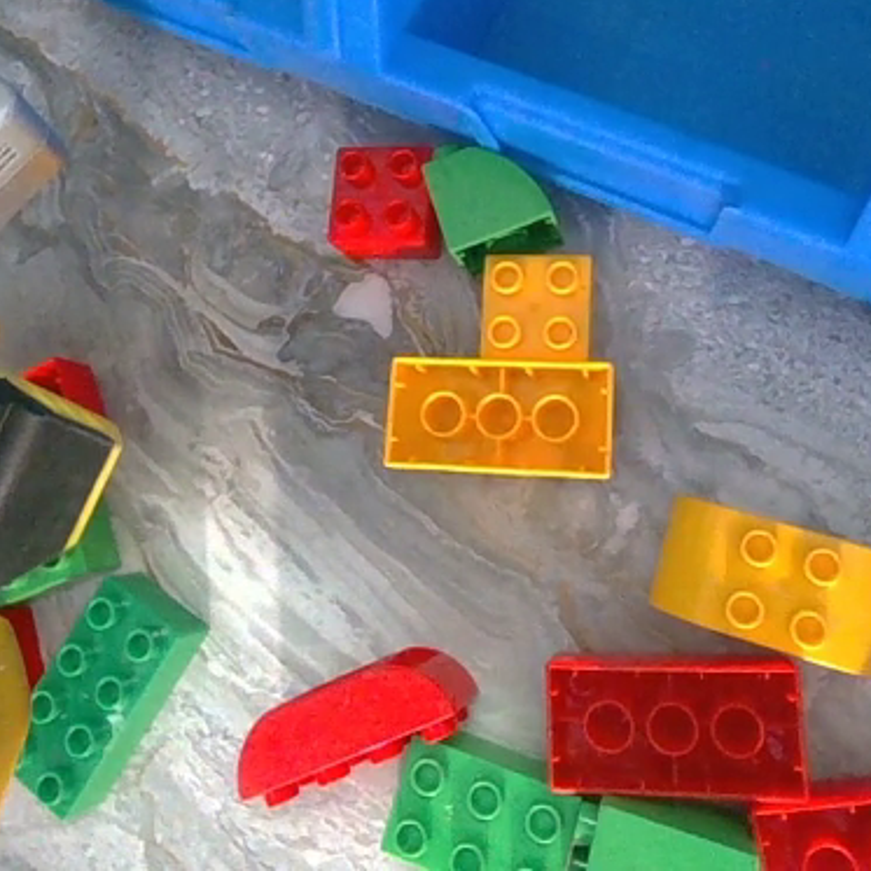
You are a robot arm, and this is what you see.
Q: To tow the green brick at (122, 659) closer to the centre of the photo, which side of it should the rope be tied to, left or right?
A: Right.
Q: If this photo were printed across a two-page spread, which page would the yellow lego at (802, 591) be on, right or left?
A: Right.
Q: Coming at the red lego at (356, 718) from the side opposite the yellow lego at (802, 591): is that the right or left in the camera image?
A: Left.
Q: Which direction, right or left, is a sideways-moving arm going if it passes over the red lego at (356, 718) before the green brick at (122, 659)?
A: Left.
